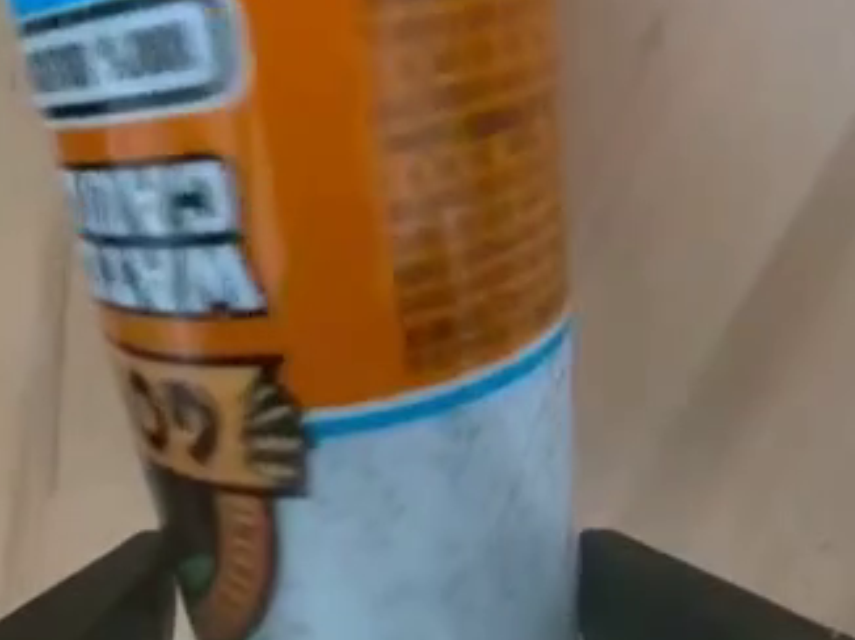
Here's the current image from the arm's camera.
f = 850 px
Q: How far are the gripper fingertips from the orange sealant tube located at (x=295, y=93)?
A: approx. 6 centimetres
